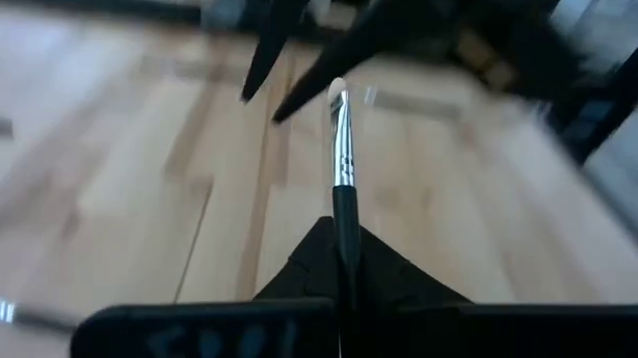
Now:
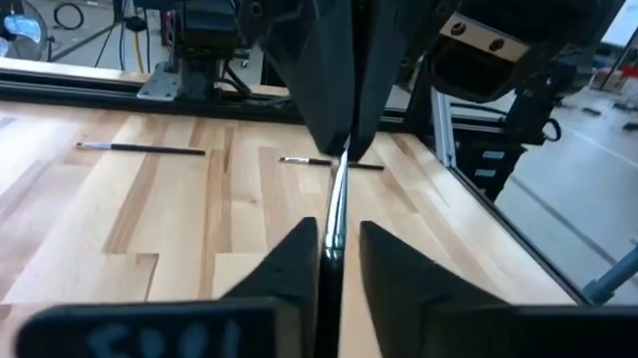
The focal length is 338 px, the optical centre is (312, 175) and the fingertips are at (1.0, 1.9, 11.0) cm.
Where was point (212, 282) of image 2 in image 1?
[265, 212]
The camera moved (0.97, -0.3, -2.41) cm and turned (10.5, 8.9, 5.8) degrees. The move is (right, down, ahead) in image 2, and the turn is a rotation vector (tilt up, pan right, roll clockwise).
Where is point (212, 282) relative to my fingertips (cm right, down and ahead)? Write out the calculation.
Same point in image 1: (265, 212)
Lens distortion: small
Corrected for the turn = (265, 212) rotated by (-10.5, -8.9, -5.8) degrees = (214, 287)
Shift in y = 287 - 282 = 5 px, too small to triangulate
Depth by eye ≈ 25.6 cm
Right of the camera = (x - centre x) · depth / focal length = (212 - 312) · 25.6 / 338 = -7.6 cm
Down from the camera = (y - centre y) · depth / focal length = (282 - 175) · 25.6 / 338 = 8.1 cm
From the fingertips = (right, down, depth) - fingertips = (-7.6, 8.1, 25.6) - (1.0, 1.9, 11.0) = (-8.6, 6.2, 14.6) cm
Between the fingers? no
